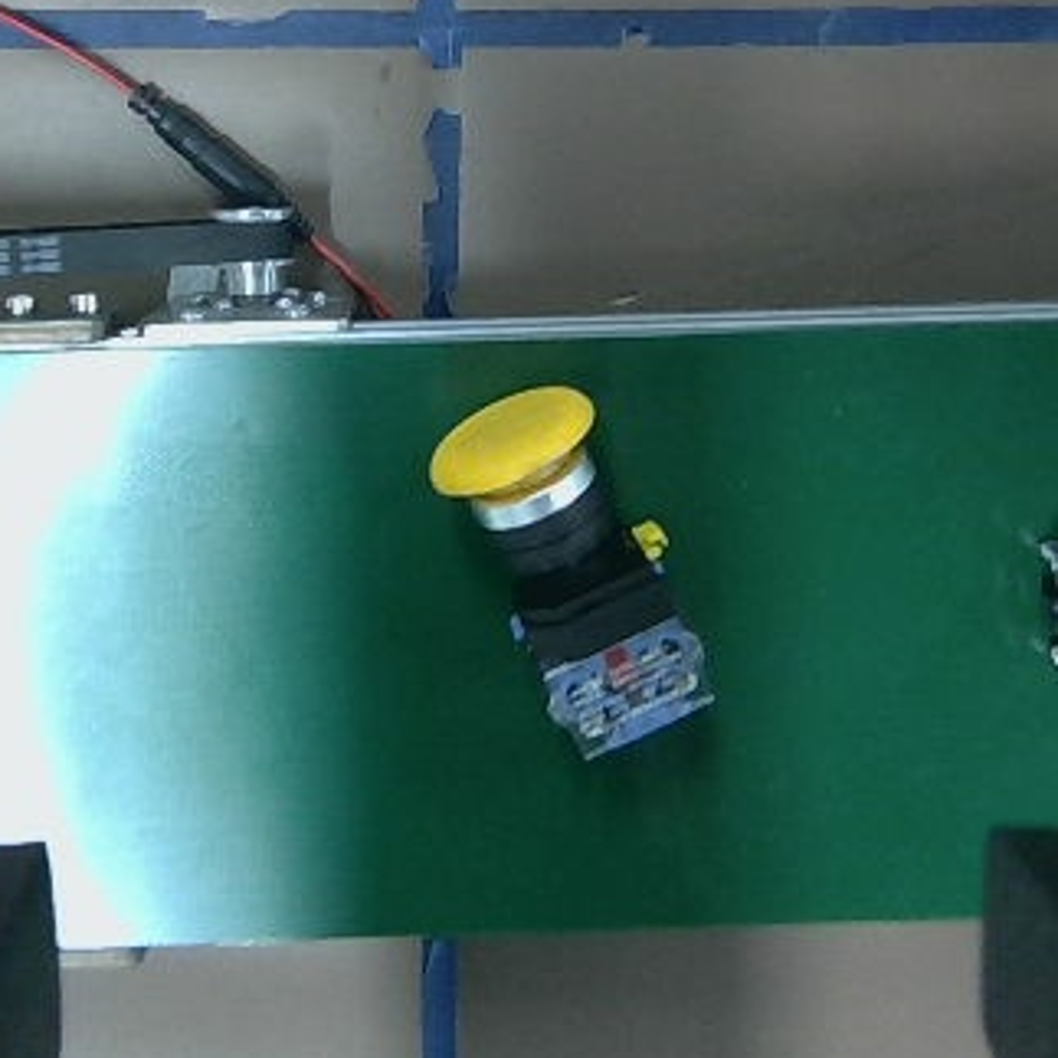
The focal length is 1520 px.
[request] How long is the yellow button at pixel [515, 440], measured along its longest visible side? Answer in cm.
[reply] 4.1 centimeters.
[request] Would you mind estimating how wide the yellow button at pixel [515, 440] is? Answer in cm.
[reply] 2.1 centimeters.
